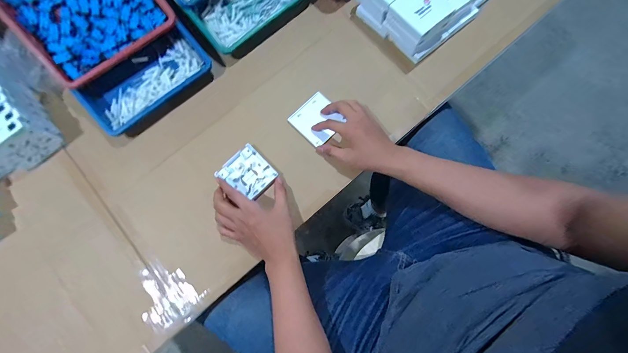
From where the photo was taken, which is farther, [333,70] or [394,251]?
[333,70]

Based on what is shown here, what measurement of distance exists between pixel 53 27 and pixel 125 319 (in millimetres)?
535

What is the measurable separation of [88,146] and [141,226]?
0.19 m

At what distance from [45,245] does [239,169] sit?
379mm

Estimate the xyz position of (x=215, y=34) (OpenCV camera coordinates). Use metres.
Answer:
(-0.199, -0.286, 0.576)

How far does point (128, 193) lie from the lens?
54.8cm

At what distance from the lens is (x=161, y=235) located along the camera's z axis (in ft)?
1.75

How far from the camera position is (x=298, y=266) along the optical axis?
46.4cm

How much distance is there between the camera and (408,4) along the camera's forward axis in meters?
0.52

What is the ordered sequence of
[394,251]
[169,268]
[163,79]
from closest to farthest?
[394,251] < [169,268] < [163,79]

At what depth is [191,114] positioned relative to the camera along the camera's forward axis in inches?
23.34

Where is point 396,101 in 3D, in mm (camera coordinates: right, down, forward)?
(166, -151, 581)

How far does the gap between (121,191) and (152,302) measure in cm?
21.4

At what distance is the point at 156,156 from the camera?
1.873 feet

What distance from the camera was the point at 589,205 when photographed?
344 millimetres

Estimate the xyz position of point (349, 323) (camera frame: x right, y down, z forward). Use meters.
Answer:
(0.053, 0.222, 0.432)

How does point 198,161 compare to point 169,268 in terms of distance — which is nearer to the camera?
point 169,268

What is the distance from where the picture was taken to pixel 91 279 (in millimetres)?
512

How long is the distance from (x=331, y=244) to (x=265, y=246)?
75.6 cm

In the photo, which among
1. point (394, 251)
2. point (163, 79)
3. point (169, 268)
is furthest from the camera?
point (163, 79)

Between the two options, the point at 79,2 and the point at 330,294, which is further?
the point at 79,2

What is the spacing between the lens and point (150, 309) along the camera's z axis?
504 millimetres

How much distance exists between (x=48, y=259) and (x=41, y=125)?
0.25m
